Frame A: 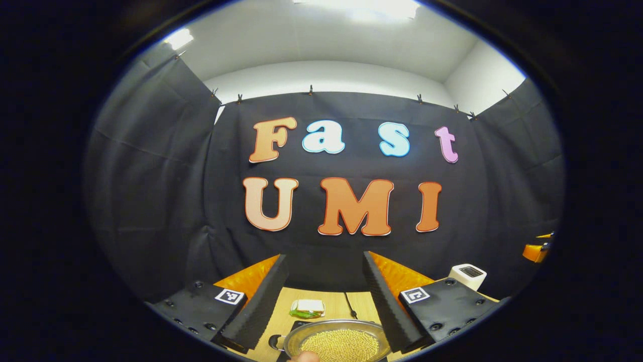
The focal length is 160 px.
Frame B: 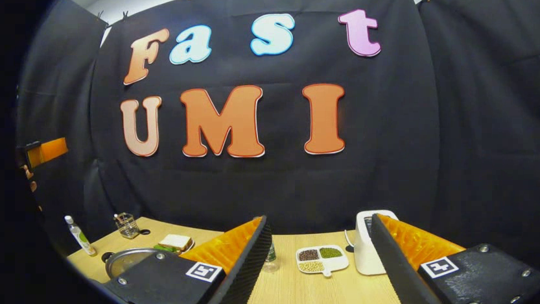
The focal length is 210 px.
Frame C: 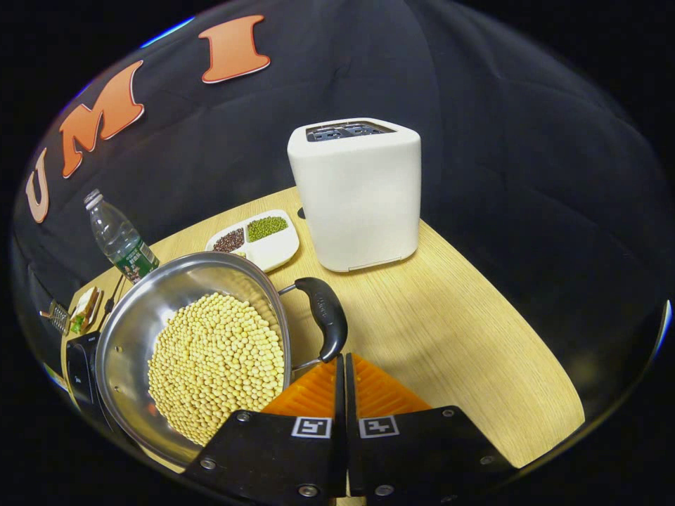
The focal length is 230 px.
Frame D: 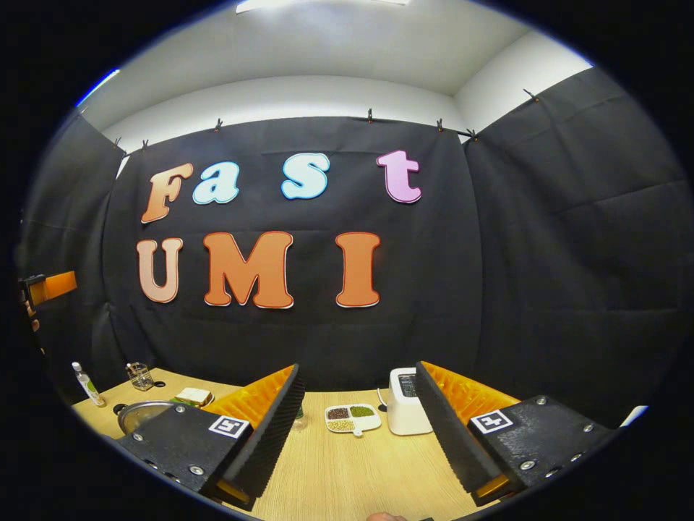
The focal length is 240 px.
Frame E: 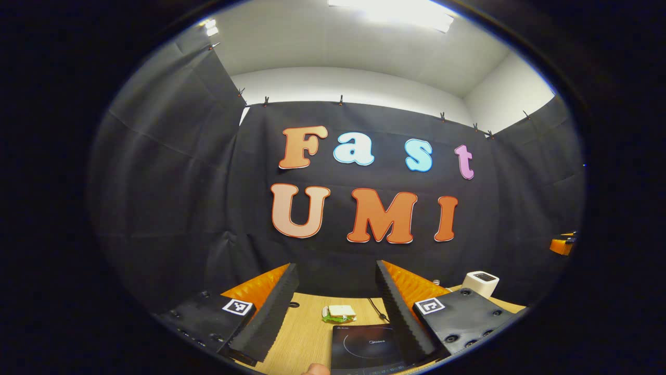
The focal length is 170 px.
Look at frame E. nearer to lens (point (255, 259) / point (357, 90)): Point (255, 259)
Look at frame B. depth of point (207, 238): 72 cm
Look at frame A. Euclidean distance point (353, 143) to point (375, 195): 33 cm
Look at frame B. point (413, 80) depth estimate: 68 cm
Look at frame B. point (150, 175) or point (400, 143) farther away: Point (150, 175)
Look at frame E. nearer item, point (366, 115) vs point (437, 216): Point (437, 216)
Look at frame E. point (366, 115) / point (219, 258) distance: 128 cm
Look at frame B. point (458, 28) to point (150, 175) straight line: 156 cm
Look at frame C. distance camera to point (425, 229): 28 cm
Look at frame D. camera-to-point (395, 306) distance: 82 cm
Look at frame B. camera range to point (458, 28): 45 cm
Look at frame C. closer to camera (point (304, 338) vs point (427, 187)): Point (304, 338)
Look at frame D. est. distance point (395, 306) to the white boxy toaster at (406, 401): 44 cm
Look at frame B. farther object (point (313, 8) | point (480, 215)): Point (313, 8)
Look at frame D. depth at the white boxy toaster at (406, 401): 41 cm
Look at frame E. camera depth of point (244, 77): 169 cm
